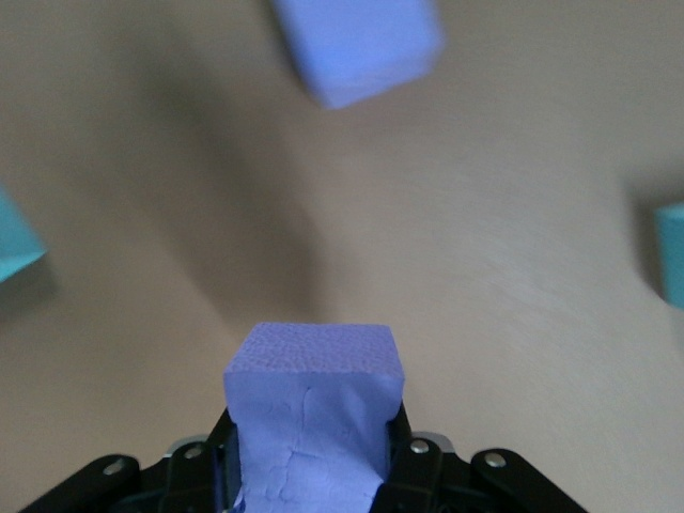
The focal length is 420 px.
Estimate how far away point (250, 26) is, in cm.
23.7
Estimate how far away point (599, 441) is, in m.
0.28
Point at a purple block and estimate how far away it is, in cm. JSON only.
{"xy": [314, 389], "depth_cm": 13.5}
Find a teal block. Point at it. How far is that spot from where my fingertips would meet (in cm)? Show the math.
Where the fingertips would meet: pixel (317, 408), depth ≈ 16.4 cm
Teal block: pixel (668, 216), depth ≈ 23.9 cm
Forward = object depth − fingertip depth = 23.9 − 16.4 = 7.5 cm
Right of the fingertips ≈ 20.0 cm
Down from the fingertips ≈ -8.4 cm
Straight-line distance = √(forward² + right² + down²) = √(7.5² + 20.0² + (-8.4)²) = 23.0 cm
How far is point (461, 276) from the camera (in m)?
0.26
